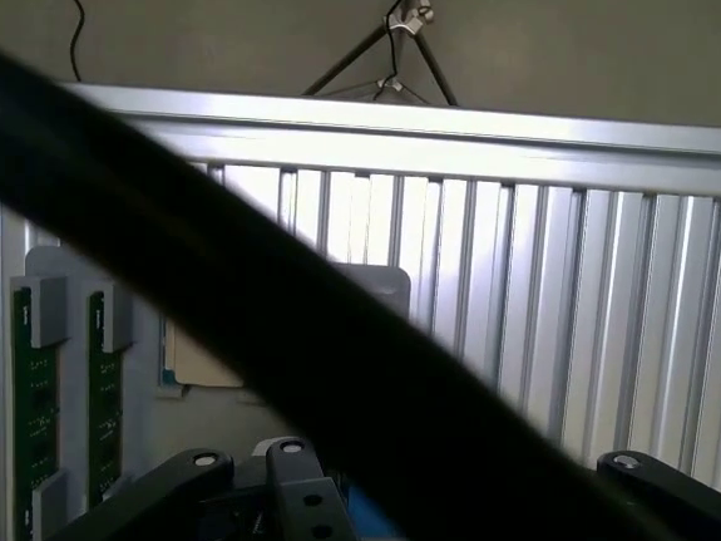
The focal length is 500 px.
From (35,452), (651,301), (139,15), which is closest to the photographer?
(35,452)

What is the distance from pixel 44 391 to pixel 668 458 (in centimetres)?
35.4

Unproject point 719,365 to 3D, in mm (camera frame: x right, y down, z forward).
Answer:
(210, 56, 282)

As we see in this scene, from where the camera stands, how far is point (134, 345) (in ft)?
0.875

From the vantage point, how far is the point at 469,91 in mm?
1095

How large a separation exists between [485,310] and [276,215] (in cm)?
12.8

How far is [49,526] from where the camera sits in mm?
253

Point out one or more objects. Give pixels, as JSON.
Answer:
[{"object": "thick black cable", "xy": [216, 289]}]

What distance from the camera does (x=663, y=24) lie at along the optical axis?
1100 mm

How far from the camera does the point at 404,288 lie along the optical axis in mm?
270

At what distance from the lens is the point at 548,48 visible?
1098mm

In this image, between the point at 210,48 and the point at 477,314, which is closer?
the point at 477,314

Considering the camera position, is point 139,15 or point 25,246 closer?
point 25,246

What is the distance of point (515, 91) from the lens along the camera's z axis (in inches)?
43.19

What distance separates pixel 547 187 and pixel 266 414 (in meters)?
0.200

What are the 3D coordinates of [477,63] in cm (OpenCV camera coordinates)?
(25.9, -45.8, 109.5)

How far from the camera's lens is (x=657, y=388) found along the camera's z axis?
28.2 centimetres
